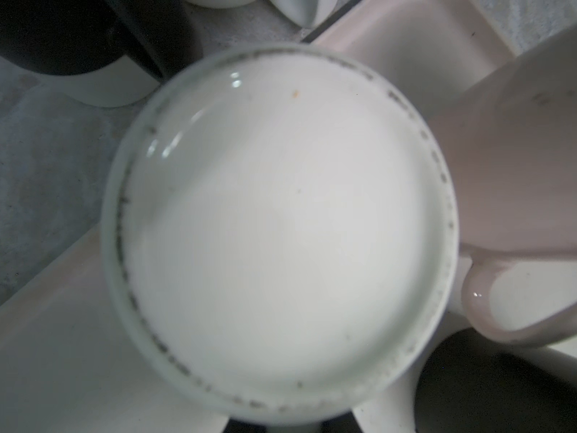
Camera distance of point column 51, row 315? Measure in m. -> 0.118 meters
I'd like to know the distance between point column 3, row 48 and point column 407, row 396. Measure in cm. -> 22.3 centimeters
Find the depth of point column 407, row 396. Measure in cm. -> 12.8 centimeters
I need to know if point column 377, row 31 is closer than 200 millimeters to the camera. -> Yes
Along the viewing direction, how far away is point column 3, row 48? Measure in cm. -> 8.7 centimeters
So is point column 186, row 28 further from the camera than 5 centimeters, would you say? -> Yes
